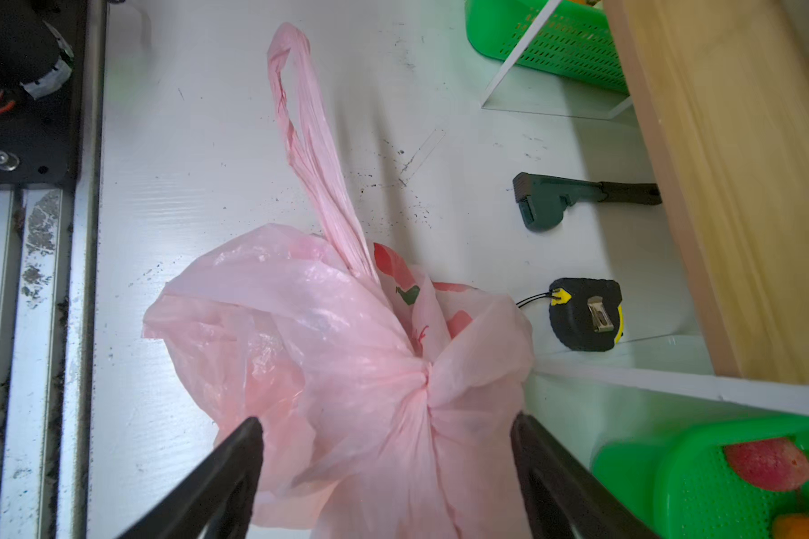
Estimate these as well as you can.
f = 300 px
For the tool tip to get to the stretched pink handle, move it 35 mm left, 63 mm up and 93 mm forward.
